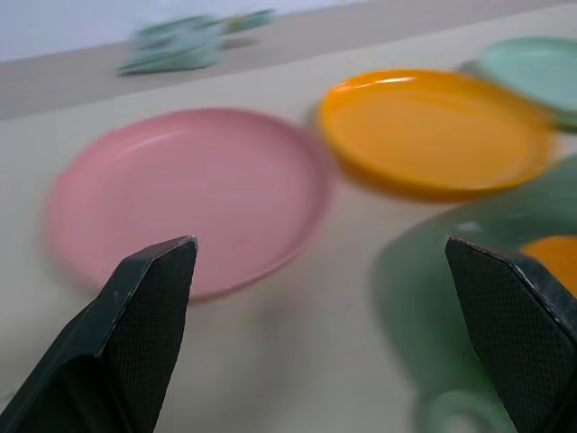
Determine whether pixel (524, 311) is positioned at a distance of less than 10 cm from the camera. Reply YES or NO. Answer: YES
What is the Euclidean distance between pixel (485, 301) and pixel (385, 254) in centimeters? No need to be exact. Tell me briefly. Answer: 14 cm or so.
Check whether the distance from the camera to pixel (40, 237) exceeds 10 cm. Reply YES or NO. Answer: YES
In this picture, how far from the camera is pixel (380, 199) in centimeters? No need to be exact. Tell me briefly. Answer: 26 cm or so.
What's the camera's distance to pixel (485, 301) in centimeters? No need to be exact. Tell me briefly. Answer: About 8 cm.
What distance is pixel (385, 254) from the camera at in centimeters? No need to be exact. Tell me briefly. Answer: 22 cm from the camera.
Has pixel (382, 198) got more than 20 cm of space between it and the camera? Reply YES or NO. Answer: YES
